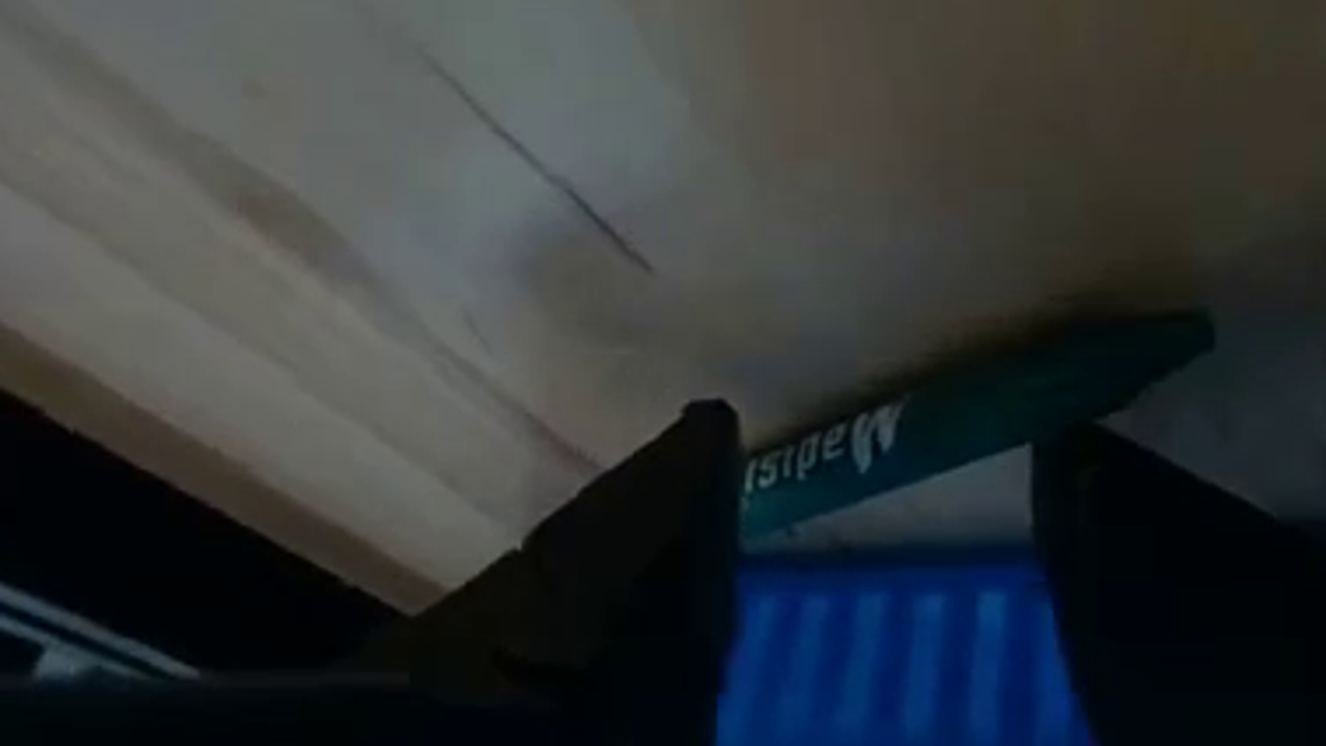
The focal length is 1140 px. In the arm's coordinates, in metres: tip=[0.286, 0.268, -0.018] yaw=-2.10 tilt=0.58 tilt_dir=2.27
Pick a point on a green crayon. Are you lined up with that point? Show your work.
Green crayon: pixel (995, 401)
Spot straight below the gripper: (913, 467)
Gap right in the picture ≈ 0.006 m
Gap up in the picture ≈ 0.024 m
Picture right, in the arm's axes = (cos(yaw), sin(yaw)) = (cos(-2.10), sin(-2.10)) = (-0.505, -0.863)
Picture up, in the arm's axes = (-sin(yaw), cos(yaw)) = (0.863, -0.505)
Move = gap right * picture right + gap up * picture up = 0.006 * (-0.505, -0.863) + 0.024 * (0.863, -0.505) = (0.018, -0.017) m
Goal = tip + move = (0.286, 0.268) + (0.018, -0.017) = (0.304, 0.251) m
Length of the move = sqrt(0.018^2 + (-0.017)^2) = 0.025 m
Lined up (within 0.02 m)? 0.025 >= 0.02, so no
